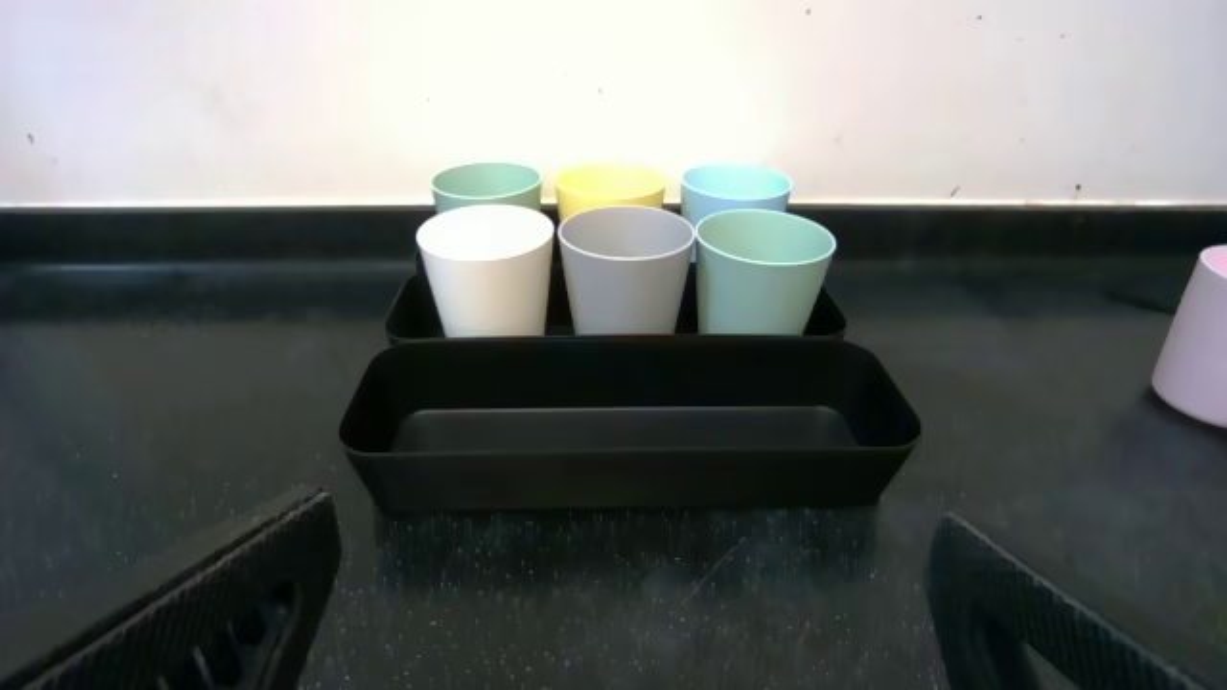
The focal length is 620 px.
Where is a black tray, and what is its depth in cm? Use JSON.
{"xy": [509, 422], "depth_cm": 34.1}
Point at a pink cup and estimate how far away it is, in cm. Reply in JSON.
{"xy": [1191, 370], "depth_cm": 34.9}
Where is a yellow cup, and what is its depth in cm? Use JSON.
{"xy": [599, 179], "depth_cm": 44.3}
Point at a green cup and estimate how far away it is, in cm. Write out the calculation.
Position in the image: (739, 288)
Endpoints: (698, 272), (825, 272)
Span in pixels = 825 - 698 = 127 px
Physical span: about 6.6 cm
Distance from the camera = focal length * physical span / span in pixels = 620 * 6.6 / 127 = 32.2 cm
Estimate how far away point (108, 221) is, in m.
0.487
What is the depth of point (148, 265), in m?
0.503
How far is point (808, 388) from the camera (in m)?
0.341
